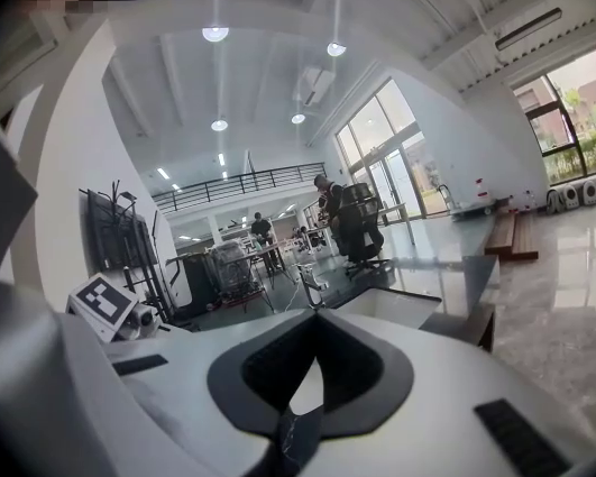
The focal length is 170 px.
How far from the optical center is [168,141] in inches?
152.53

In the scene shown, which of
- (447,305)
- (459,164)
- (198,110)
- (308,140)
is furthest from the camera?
(308,140)

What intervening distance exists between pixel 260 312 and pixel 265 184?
461.0 cm

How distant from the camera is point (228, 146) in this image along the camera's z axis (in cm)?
500.6

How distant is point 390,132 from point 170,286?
19.336 feet

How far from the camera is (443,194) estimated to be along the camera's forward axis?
9.401ft

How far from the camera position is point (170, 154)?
13.901ft

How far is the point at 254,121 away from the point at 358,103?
323.8 cm

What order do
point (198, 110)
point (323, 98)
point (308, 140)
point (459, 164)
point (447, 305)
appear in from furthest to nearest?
point (308, 140) > point (323, 98) > point (198, 110) > point (459, 164) > point (447, 305)

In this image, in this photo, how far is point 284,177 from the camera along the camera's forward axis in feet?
18.723

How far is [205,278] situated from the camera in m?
2.565

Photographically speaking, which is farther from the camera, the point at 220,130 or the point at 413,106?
the point at 220,130

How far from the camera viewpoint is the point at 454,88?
1.531 meters

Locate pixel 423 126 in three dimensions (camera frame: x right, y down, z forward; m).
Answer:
(2.761, -2.474, 2.657)

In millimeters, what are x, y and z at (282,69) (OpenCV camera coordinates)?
(-506, -4018, 2930)

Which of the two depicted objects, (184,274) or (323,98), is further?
(323,98)

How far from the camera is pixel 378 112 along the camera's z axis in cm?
371.4

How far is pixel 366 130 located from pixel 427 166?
2255mm

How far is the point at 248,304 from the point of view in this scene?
235.1cm

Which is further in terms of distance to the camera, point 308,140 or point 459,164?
point 308,140

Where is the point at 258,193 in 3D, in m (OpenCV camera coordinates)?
(-1.275, -1.416, 5.262)

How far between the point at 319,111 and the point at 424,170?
3.783 m

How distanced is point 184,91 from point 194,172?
3.021 metres
